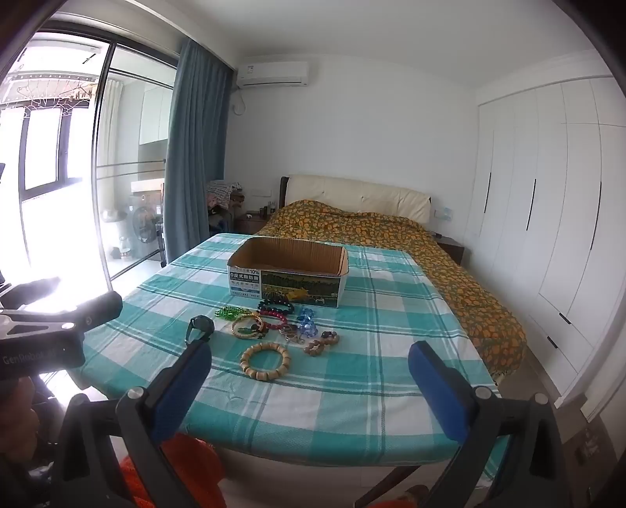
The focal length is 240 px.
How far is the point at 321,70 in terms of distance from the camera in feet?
6.858

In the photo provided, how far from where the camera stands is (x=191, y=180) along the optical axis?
1855 mm

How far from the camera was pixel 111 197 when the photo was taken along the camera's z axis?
7.341 ft

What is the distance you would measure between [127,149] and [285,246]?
3.112 metres

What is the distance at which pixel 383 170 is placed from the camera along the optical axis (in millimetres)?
2512

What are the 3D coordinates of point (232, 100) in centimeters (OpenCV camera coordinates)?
(-95.4, -212.3, 234.3)

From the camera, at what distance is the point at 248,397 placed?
0.317 meters

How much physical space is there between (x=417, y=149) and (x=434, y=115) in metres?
0.539

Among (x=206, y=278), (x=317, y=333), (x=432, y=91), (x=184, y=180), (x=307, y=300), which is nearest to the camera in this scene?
(x=317, y=333)

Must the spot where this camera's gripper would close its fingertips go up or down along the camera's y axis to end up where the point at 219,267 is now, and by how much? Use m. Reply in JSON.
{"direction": "up", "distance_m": 0.047}

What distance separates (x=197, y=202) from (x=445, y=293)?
213.4 cm

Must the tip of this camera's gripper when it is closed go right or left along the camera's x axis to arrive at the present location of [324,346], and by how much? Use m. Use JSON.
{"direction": "right", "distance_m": 0.028}

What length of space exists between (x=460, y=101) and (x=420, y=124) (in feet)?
2.403

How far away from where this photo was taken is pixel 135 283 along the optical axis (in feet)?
5.893

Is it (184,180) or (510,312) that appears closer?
(510,312)

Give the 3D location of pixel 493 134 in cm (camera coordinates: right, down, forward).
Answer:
(212.5, -155.8, 179.7)

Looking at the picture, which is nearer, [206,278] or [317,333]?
[317,333]

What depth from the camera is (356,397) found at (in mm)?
333

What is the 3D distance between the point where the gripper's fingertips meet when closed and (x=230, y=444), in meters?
0.258

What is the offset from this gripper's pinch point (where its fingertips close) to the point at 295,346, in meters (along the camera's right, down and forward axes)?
(-0.026, 0.107, 0.307)

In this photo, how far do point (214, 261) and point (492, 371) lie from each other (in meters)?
1.357

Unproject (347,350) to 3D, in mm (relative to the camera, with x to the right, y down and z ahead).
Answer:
(73, 152, 435)

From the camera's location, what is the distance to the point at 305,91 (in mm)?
2233

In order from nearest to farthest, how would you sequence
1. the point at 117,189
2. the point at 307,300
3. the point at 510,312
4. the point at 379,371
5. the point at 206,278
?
the point at 379,371, the point at 307,300, the point at 206,278, the point at 510,312, the point at 117,189

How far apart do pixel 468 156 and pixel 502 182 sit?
0.688 m

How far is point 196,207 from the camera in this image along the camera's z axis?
199.6cm

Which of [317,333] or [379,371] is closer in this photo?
[379,371]
